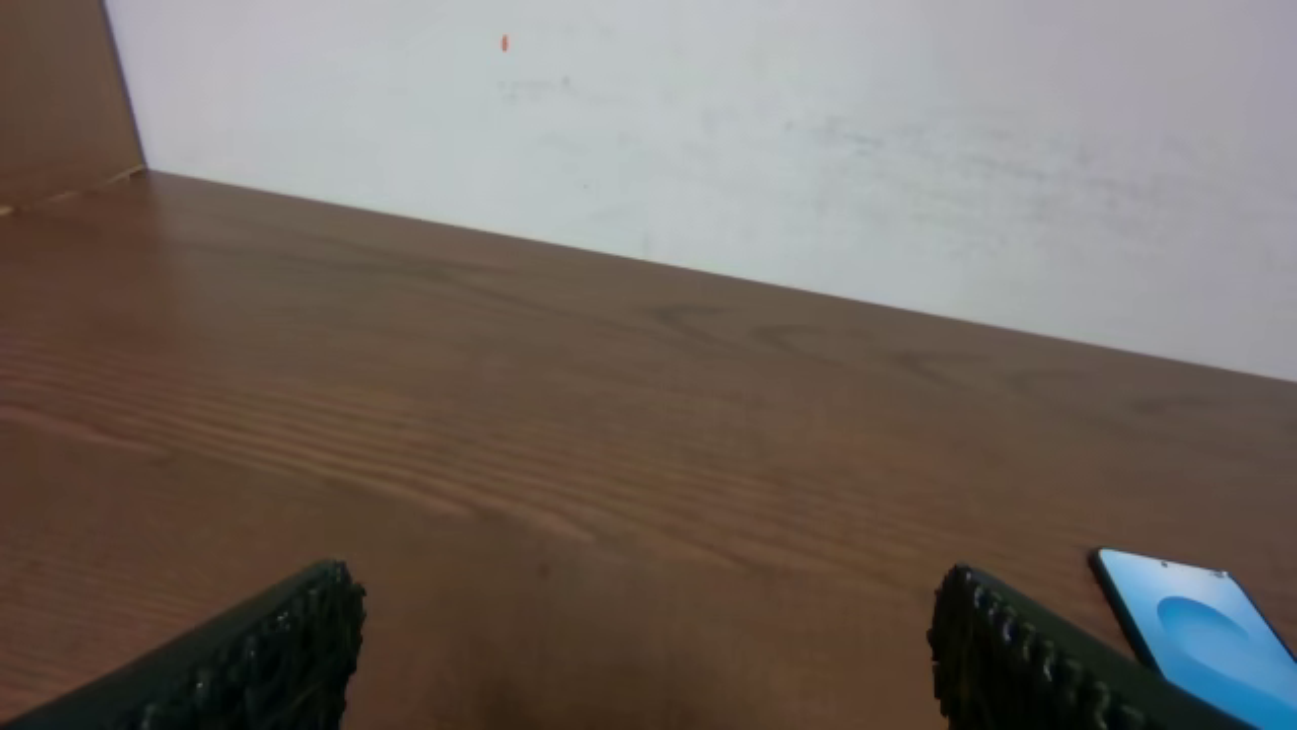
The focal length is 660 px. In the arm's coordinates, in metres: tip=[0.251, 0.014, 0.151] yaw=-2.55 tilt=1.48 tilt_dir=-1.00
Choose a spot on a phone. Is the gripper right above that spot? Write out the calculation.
Phone: pixel (1200, 635)
Going straight down, the gripper lands: below the image
Gap right in the image ≈ 0.292 m
Gap up in the image ≈ 0.137 m
Image right, in the arm's axes = (cos(yaw), sin(yaw)) = (cos(-2.55), sin(-2.55)) = (-0.830, -0.558)
Image up, in the arm's axes = (-sin(yaw), cos(yaw)) = (0.558, -0.830)
Move = gap right · image right + gap up · image up = 0.292 · (-0.830, -0.558) + 0.137 · (0.558, -0.830) = (-0.166, -0.277) m
Target = tip + move = (0.251, 0.014) + (-0.166, -0.277) = (0.085, -0.263) m
Length of the move = √((-0.166)² + (-0.277)²) = 0.323 m
Lined up (within 0.02 m)? 0.323 ≥ 0.02, so no
